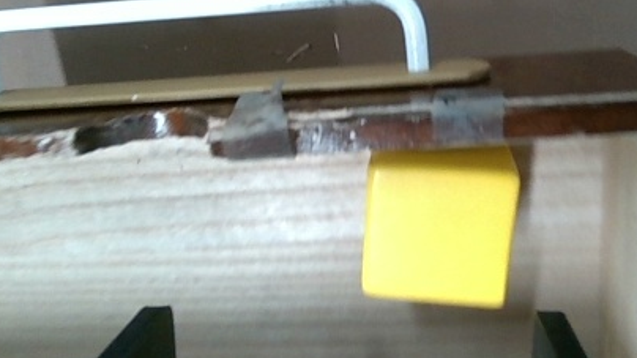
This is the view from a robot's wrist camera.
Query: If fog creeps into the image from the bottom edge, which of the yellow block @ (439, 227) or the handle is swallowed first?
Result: The yellow block.
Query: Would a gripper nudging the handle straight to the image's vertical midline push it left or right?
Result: Right.
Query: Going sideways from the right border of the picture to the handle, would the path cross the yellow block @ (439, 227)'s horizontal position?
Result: Yes.
